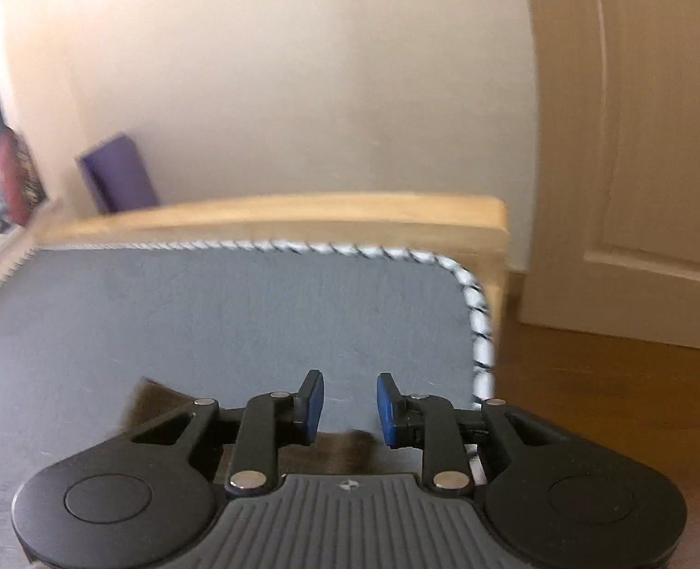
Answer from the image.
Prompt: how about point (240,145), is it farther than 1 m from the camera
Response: Nope

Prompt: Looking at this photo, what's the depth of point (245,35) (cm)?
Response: About 63.9 cm

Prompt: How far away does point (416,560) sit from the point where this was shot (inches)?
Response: About 1.5 in

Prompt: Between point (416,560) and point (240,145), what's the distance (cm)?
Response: About 94.8 cm

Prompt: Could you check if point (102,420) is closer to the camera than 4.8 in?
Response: Nope

